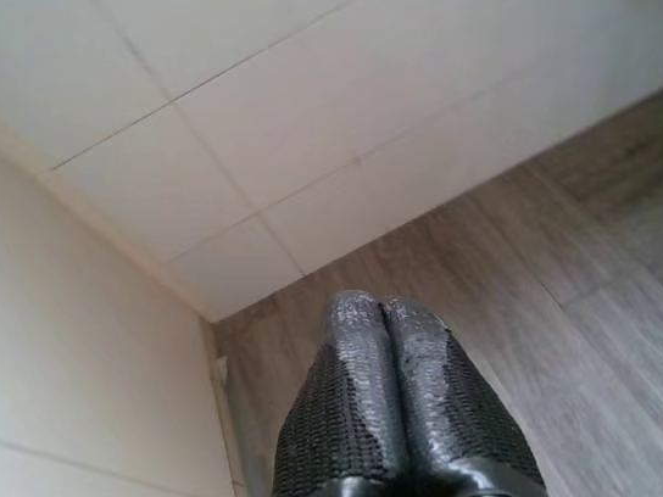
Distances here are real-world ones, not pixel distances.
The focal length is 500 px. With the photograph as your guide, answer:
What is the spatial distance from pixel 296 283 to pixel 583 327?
525 millimetres

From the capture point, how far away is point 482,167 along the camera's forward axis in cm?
95.7

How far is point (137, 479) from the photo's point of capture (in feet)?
1.820

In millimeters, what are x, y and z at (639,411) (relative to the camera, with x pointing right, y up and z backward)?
(423, -223, -656)

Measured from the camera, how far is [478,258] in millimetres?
881

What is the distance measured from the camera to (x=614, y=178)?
0.885 meters

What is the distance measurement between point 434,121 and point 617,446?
56.1 centimetres

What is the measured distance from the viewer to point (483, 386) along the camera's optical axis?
0.065m

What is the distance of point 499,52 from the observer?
0.794 m

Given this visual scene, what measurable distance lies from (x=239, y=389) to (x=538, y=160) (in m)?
0.720

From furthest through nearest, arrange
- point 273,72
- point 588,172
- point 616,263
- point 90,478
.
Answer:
point 588,172
point 616,263
point 273,72
point 90,478

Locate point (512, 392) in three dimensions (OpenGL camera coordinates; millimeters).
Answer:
(269, -215, -720)

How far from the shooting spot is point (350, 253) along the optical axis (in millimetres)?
996

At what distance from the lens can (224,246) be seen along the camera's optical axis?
0.876 metres

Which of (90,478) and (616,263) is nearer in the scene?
(90,478)

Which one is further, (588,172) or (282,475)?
(588,172)

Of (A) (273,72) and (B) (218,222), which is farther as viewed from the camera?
(B) (218,222)

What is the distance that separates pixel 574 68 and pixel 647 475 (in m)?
0.657

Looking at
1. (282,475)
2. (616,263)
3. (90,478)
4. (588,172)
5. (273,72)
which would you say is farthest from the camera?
(588,172)

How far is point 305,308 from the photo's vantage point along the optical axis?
952mm

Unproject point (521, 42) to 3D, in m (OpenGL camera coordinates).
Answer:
(0.305, 0.332, -0.792)

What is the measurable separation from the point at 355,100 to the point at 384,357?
741 millimetres

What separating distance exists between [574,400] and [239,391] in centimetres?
55.2
